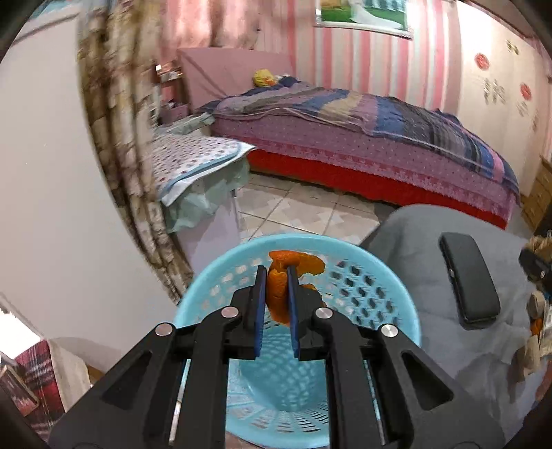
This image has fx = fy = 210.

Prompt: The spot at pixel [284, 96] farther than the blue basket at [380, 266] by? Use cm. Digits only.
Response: 115

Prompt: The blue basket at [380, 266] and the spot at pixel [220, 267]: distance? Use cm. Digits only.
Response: 19

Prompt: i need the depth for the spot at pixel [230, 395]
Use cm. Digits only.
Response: 18

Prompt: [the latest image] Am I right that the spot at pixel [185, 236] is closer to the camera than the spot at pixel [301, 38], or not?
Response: yes

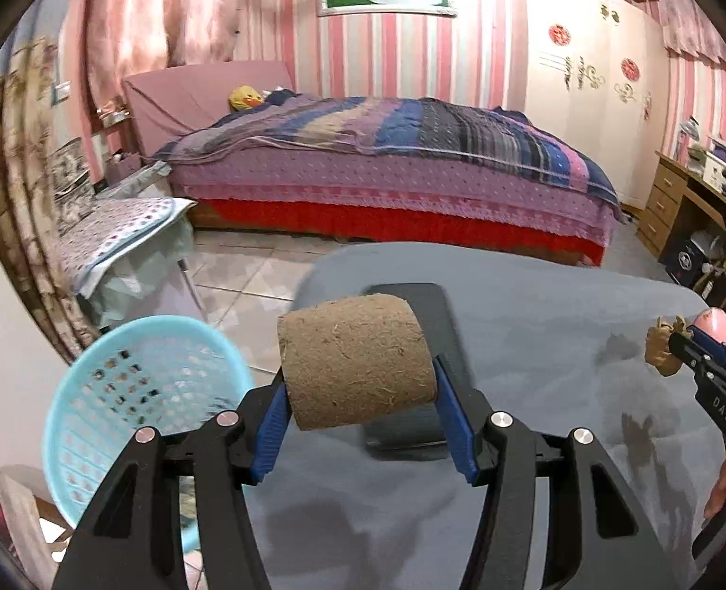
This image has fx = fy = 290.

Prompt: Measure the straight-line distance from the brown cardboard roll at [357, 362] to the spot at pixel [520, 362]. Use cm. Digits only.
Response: 19

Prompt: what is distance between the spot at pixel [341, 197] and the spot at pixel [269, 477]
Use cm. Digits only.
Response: 108

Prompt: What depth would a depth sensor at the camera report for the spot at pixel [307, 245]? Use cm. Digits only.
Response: 130

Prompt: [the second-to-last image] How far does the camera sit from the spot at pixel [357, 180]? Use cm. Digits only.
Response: 114

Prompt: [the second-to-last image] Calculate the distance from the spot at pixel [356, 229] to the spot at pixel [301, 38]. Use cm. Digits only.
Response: 287

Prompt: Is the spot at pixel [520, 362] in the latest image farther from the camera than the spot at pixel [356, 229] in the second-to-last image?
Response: no

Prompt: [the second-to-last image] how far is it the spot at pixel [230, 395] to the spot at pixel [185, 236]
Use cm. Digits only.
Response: 53

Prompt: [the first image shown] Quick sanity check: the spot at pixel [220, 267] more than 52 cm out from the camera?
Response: no

